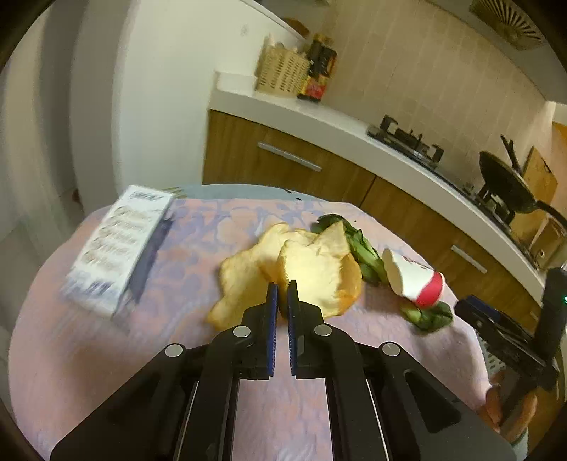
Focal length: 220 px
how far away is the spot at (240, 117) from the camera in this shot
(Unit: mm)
409 millimetres
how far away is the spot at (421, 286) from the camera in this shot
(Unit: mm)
186 millimetres
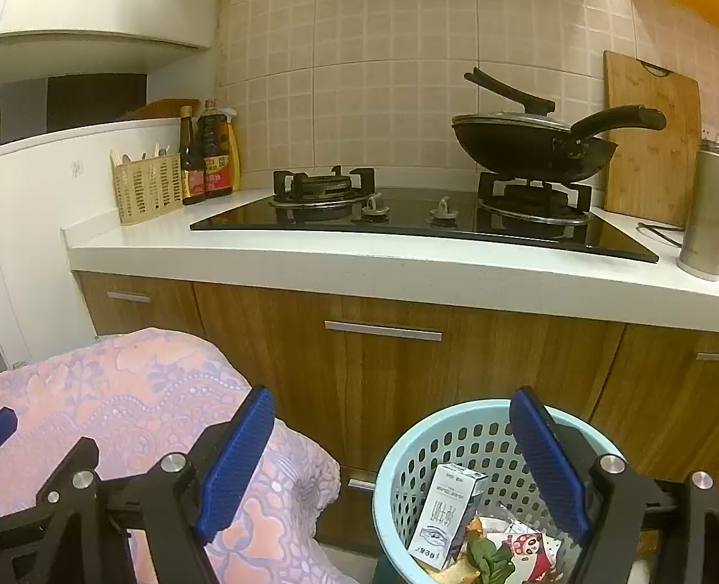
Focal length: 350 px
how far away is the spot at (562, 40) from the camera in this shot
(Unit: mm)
610 millimetres
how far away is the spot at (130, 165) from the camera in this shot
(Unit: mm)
630 millimetres
